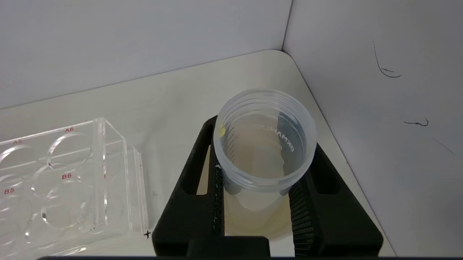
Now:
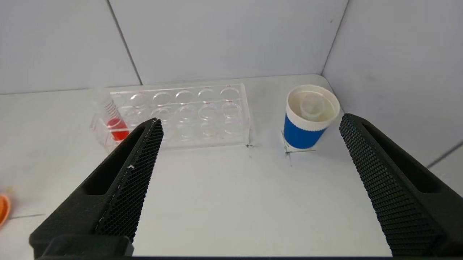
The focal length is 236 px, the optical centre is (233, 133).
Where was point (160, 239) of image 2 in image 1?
out of view
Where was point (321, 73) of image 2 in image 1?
[282, 48]
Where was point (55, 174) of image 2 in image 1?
out of view
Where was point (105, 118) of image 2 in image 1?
out of view
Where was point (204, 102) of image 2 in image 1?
[16, 179]
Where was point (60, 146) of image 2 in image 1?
out of view
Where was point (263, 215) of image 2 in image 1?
out of view
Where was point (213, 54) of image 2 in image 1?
[55, 47]
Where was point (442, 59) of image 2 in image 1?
out of view
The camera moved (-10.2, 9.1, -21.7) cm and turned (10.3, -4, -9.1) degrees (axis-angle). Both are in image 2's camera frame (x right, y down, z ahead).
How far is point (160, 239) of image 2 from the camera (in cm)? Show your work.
Match in image 1: out of view, so can't triangulate
Estimated depth ≈ 31.7 cm
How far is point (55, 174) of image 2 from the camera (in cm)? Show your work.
Match in image 1: out of view, so can't triangulate
Estimated depth ≈ 37.5 cm
